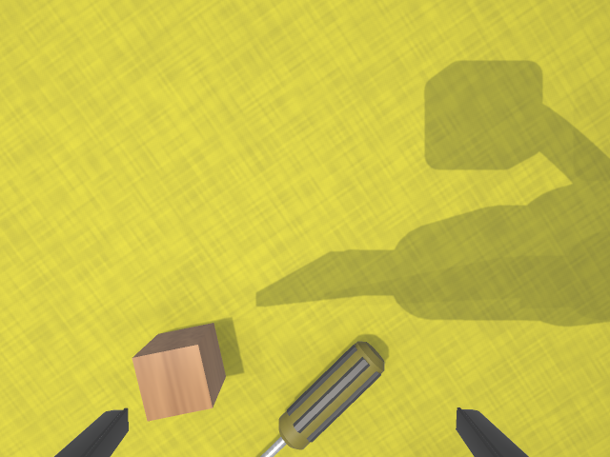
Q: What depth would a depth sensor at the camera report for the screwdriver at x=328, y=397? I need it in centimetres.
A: 17.8 centimeters
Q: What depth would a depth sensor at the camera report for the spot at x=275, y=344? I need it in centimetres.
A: 19.6 centimeters
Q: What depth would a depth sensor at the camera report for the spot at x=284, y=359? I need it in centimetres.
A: 19.6 centimeters
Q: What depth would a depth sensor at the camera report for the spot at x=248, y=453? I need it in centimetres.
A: 20.0 centimeters
